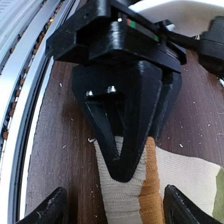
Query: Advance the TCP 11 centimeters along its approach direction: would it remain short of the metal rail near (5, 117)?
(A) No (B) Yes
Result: (A) No
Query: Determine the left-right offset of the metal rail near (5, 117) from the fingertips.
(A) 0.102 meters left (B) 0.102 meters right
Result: (A) 0.102 meters left
